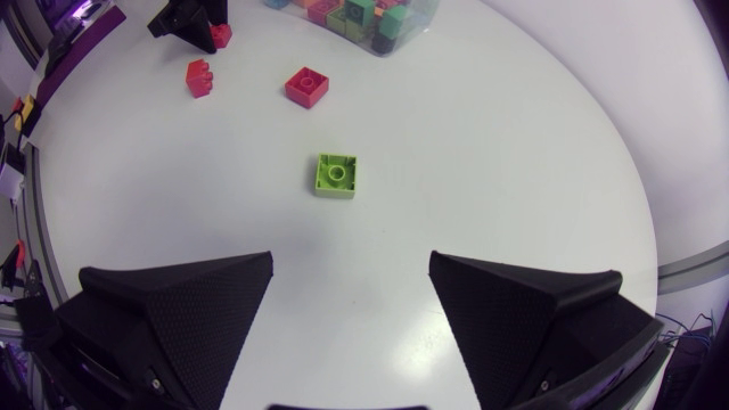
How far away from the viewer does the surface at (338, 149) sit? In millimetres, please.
around 238mm
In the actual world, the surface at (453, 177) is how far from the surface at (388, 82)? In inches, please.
around 5.1in
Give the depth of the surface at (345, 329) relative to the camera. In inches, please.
around 7.3in
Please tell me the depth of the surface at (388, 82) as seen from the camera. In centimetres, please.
around 27.5cm
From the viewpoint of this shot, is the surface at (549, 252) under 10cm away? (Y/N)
N
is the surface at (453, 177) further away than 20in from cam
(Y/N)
N
